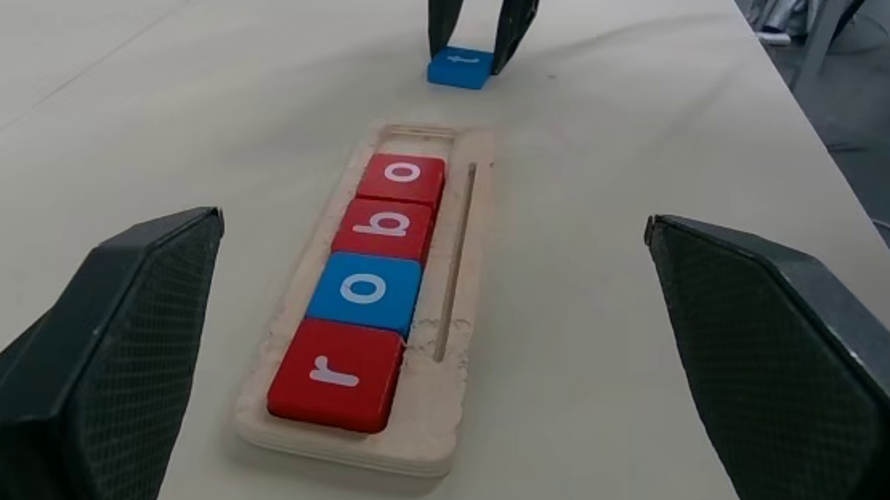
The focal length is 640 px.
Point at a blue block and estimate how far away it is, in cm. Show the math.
Position in the image: (364, 290)
Opposite edges: (320, 280), (414, 299)
Size in the image = sqrt((414 - 320)^2 + (299 - 280)^2) = 96 px
Physical size ≈ 3.0 cm
Depth = focal length * physical size / size in the image = 640 * 3.0 / 96 = 20.0 cm
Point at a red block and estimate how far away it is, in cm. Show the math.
Position in the image: (335, 379)
Opposite edges: (281, 364), (395, 385)
Size in the image = sqrt((395 - 281)^2 + (385 - 364)^2) = 116 px
Physical size ≈ 3.1 cm
Depth = focal length * physical size / size in the image = 640 * 3.1 / 116 = 17.1 cm
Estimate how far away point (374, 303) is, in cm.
18.5
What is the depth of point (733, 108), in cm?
31.1
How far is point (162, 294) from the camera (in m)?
0.075
